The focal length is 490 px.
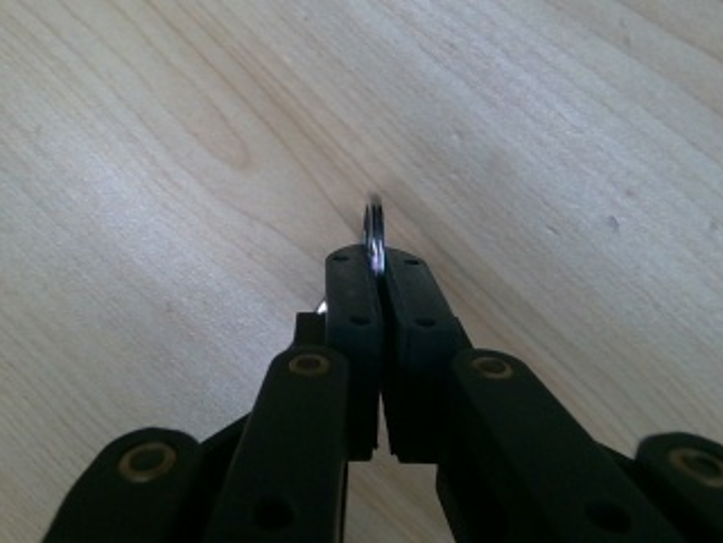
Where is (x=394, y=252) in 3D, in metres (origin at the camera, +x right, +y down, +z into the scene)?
(0.007, -0.004, 0.111)

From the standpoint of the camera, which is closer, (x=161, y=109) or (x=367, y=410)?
(x=367, y=410)

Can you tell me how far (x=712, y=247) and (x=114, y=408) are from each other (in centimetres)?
14.9

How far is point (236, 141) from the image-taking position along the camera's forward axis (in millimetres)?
117

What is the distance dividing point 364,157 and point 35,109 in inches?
3.27

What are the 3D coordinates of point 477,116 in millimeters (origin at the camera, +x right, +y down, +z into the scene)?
(27, -36, 116)

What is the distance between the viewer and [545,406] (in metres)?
0.065

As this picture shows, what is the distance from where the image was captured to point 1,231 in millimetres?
119

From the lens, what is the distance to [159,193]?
11.8cm

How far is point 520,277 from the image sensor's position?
0.387ft

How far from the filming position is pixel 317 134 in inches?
4.59

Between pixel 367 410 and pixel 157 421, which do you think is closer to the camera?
pixel 367 410

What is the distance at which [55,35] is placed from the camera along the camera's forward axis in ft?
0.380

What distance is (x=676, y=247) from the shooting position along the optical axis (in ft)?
0.385

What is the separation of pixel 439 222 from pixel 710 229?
62 millimetres

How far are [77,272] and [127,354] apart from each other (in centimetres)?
2.4
